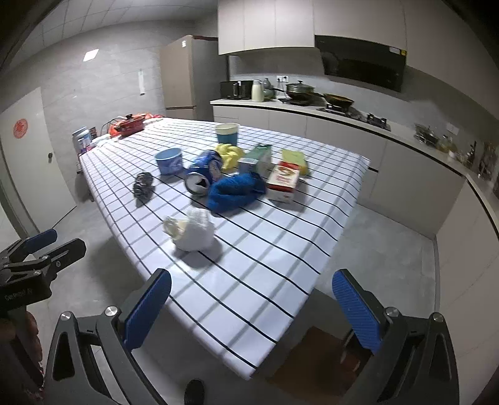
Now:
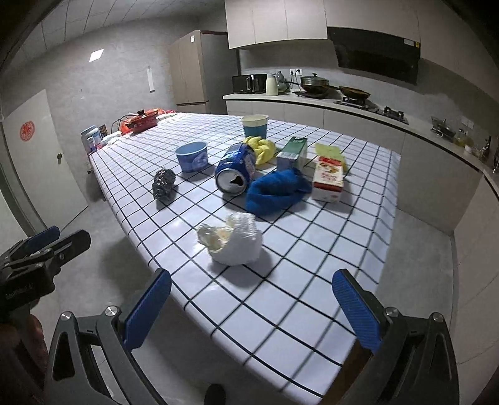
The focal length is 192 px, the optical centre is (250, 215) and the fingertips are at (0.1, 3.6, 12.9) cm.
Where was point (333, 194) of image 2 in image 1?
[285, 195]
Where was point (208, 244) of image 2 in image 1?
[171, 233]
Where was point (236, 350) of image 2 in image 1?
[184, 317]
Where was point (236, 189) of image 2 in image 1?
[202, 190]
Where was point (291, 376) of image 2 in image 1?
[228, 345]
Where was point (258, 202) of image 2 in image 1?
[217, 200]
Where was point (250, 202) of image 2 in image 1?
[210, 200]
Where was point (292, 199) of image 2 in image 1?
[247, 199]
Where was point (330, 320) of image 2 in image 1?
[266, 300]
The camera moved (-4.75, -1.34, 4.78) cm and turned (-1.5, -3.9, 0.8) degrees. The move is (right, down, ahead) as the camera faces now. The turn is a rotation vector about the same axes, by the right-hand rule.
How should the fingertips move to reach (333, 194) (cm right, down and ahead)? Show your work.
Match in image 1: (285, 195)
Lens distortion: too large to triangulate
Estimated depth ≈ 29.0 cm
Right of the camera ≈ 13.4 cm
Down from the camera ≈ -3.3 cm
Offset = (right, down, depth) - fingertips = (13.4, -3.3, 29.0) - (0.1, 3.6, 12.9) = (13.3, -6.9, 16.1) cm
Between the fingers? no
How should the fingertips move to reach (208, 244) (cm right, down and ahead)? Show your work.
Match in image 1: (171, 233)
Lens distortion: too large to triangulate
Estimated depth ≈ 22.2 cm
Right of the camera ≈ -5.1 cm
Down from the camera ≈ 3.4 cm
Offset = (right, down, depth) - fingertips = (-5.1, 3.4, 22.2) - (0.1, 3.6, 12.9) = (-5.2, -0.2, 9.3) cm
Between the fingers? no
